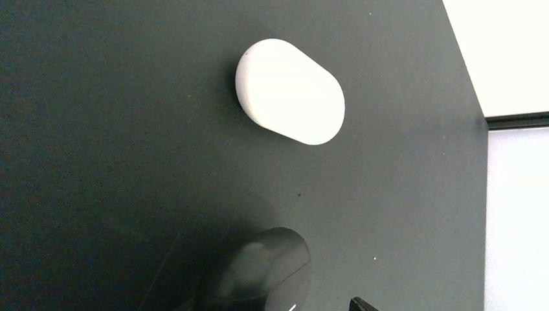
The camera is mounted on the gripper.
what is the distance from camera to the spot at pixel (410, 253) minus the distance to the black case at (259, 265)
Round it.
18 cm
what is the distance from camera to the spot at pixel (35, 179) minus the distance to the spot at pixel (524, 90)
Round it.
-53 cm
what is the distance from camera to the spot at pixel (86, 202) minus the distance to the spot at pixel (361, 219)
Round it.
-12 cm
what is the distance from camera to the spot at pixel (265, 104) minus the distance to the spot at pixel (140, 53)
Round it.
2 cm
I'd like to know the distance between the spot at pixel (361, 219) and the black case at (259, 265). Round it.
13 cm
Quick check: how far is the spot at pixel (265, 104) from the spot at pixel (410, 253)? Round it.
25 cm
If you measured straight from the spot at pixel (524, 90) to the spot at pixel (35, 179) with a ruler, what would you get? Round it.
81 cm
